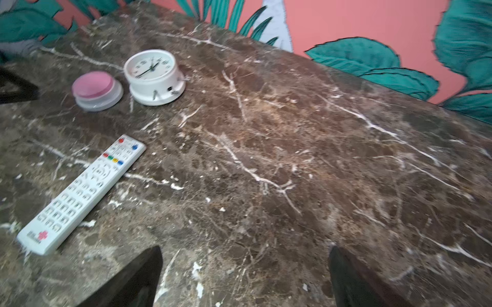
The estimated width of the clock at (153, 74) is 10.3 centimeters.
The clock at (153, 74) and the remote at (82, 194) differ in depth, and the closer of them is the remote.
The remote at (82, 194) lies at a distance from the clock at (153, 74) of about 23.9 centimeters.
